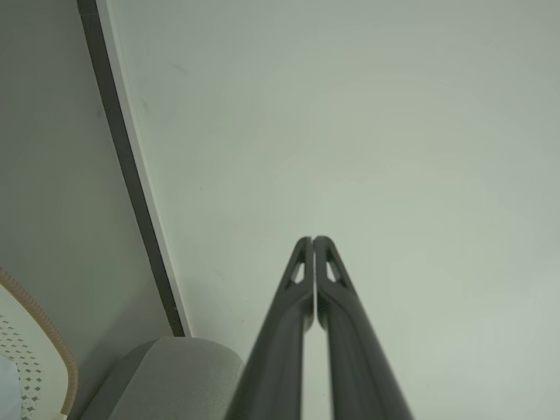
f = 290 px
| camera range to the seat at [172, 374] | 637 mm. |
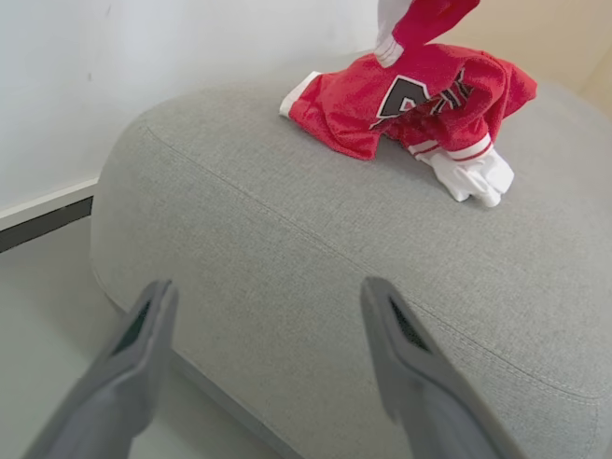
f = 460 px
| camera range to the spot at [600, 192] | 588 mm. |
